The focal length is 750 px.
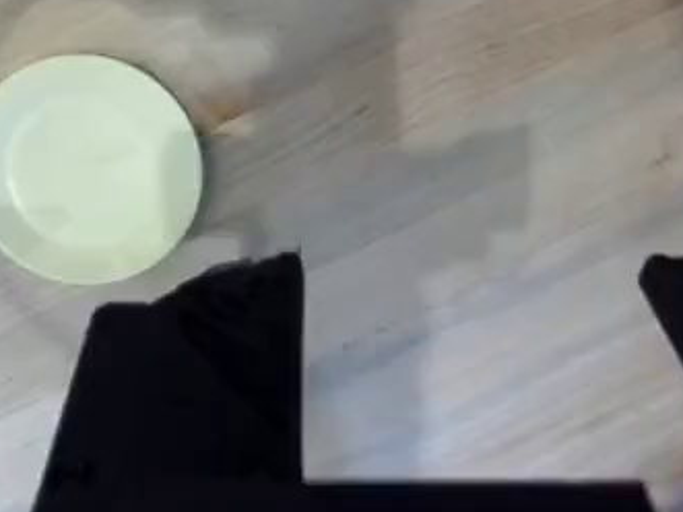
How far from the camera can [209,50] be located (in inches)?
14.54

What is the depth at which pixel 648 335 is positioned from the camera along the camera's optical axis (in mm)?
448

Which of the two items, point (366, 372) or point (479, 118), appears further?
point (366, 372)

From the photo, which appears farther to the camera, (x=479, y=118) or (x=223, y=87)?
(x=479, y=118)

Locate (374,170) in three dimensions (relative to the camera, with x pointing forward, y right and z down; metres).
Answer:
(0.398, 0.017, -0.046)

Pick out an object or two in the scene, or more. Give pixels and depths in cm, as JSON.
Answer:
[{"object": "pale yellow plate", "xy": [83, 170], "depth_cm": 36.9}]

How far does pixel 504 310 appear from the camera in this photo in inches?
16.90

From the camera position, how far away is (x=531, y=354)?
43.9 centimetres

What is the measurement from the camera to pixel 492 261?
42.1 cm

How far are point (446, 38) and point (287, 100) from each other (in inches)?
3.48

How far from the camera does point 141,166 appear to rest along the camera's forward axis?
1.220 ft

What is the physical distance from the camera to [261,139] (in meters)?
0.384

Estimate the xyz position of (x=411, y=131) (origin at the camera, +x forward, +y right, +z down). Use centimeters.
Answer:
(39.6, 3.7, -6.6)

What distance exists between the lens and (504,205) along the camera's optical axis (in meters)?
0.414

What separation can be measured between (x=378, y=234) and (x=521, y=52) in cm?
12.1

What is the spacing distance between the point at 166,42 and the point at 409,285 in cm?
18.2

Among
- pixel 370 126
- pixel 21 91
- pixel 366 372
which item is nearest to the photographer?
pixel 21 91

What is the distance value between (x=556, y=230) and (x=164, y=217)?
0.701ft
